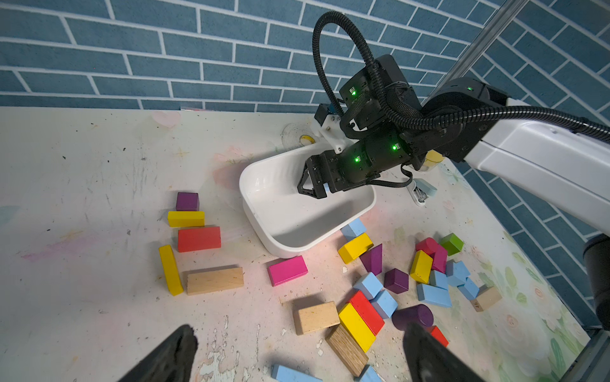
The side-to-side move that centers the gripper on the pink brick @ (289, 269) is 1.4 cm to the left.
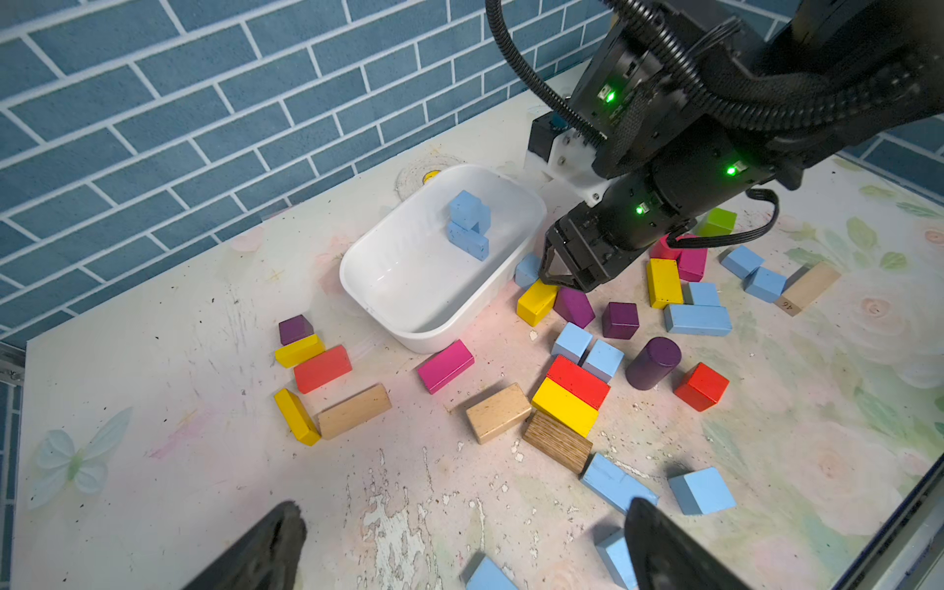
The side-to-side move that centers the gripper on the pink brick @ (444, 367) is 1.9 cm to the left.
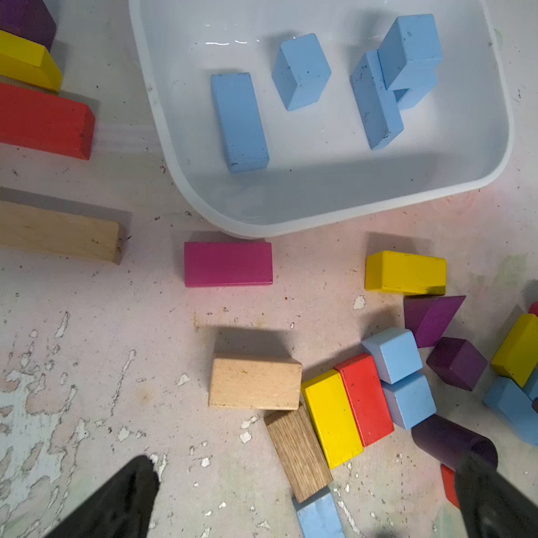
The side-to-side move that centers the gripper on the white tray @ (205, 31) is 6.8 cm to the left.
